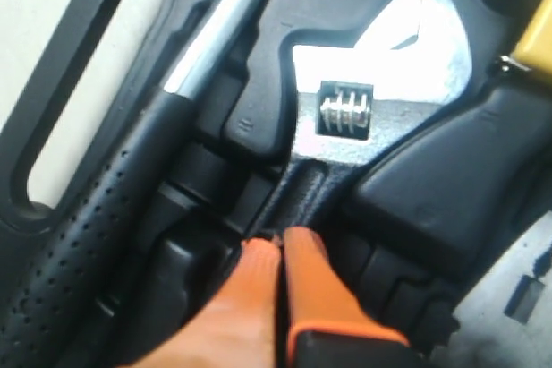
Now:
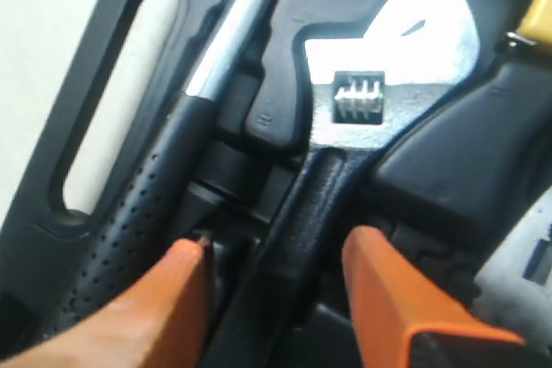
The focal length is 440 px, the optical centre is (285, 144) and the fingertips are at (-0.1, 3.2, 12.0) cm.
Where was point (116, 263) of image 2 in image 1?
[74, 264]
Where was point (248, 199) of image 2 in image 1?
[222, 206]
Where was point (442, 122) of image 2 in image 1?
[429, 142]
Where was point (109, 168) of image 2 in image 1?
[78, 162]
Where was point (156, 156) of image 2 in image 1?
[126, 153]
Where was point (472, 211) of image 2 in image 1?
[456, 238]
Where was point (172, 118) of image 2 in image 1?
[146, 114]
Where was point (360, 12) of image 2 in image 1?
[352, 21]
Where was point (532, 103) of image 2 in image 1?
[523, 131]
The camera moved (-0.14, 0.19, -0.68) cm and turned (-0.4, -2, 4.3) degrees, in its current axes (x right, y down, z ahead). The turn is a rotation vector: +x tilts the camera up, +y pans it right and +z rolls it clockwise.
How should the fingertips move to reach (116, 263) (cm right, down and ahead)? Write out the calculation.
Match in image 1: (74, 264)
Lens distortion: small
Without the rotation = (74, 264) rotated by (0.4, 2, -4.3) degrees = (102, 274)
Parallax in x = 102 - 116 = -14 px
Pixels from centre = 102 - 285 = -183 px
Depth = (focal length * move right - pixels from centre * move ahead) / parallax = (440 * (-0.14) - (-183) * (-0.68)) / (-14) = (-61.6 - 124.44) / (-14) = -186.04 / (-14) = 13.3 cm
Right of the camera = (x - centre x) * depth / focal length = (116 - 285) * 13.3 / 440 = -5.1 cm
Down from the camera = (y - centre y) * depth / focal length = (263 - 144) * 13.3 / 440 = 3.6 cm
From the fingertips = (right, down, depth) - fingertips = (-5.1, 3.6, 13.3) - (-0.1, 3.2, 12.0) = (-5.0, 0.4, 1.3) cm
Between the fingers? maybe
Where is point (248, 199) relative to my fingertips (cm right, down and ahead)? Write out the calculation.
Match in image 1: (222, 206)
Lens distortion: small
Without the rotation = (222, 206) rotated by (0.4, 2, -4.3) degrees = (242, 207)
Parallax in y = 207 - 199 = 8 px, too small to triangulate
Depth by eye ~ 16.2 cm
Right of the camera = (x - centre x) * depth / focal length = (248 - 285) * 16.2 / 440 = -1.4 cm
Down from the camera = (y - centre y) * depth / focal length = (199 - 144) * 16.2 / 440 = 2.0 cm
From the fingertips = (right, down, depth) - fingertips = (-1.4, 2.0, 16.2) - (-0.1, 3.2, 12.0) = (-1.3, -1.2, 4.2) cm
Between the fingers? no
